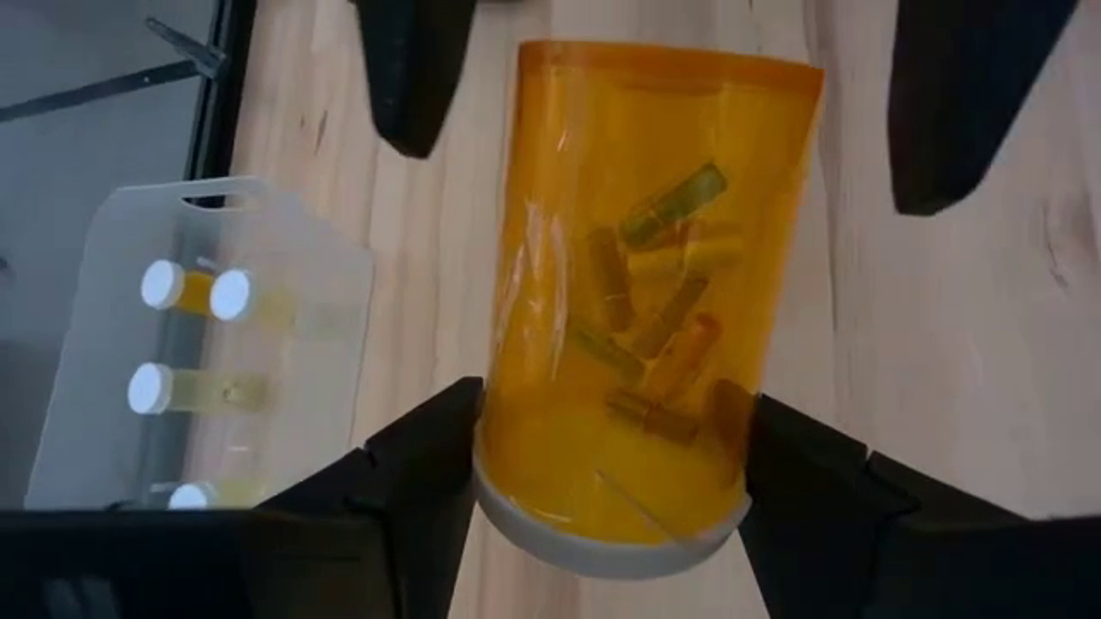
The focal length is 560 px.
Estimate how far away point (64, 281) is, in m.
1.737
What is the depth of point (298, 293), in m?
0.285
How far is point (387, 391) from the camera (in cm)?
31.0
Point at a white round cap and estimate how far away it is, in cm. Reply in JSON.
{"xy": [234, 289], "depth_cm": 27.8}
